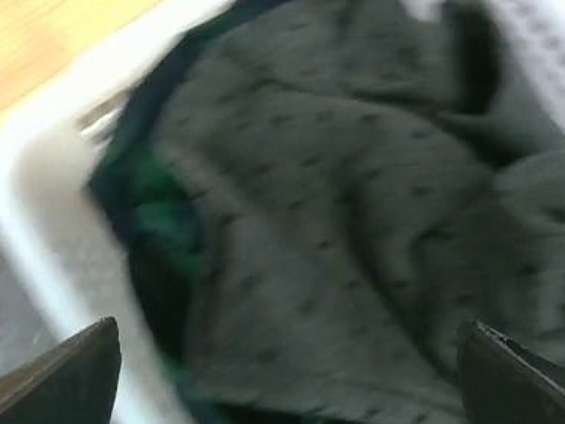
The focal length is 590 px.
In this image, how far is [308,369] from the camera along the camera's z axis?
169mm

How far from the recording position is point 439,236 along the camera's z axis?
0.202 meters

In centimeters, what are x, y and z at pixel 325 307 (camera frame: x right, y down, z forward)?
(1.4, 3.1, 18.7)

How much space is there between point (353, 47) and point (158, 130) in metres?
0.101

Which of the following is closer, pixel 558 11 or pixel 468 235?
pixel 468 235

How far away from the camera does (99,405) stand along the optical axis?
131 mm

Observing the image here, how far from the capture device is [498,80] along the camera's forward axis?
0.212 meters

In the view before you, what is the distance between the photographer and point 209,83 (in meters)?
0.271

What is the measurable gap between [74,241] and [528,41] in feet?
0.772

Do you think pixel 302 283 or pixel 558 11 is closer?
pixel 302 283

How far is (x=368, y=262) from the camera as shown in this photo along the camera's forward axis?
0.227 m

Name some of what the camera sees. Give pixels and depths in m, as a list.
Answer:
- grey dotted garment (418, 238): 0.210 m
- white basket (65, 268): 0.241 m

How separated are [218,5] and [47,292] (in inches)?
5.49

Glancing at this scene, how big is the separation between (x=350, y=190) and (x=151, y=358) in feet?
0.353

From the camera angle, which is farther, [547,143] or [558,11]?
[558,11]

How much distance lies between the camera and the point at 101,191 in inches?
11.17

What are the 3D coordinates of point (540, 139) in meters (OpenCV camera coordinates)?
(0.090, -0.025, 0.204)

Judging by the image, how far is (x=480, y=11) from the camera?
0.744 feet
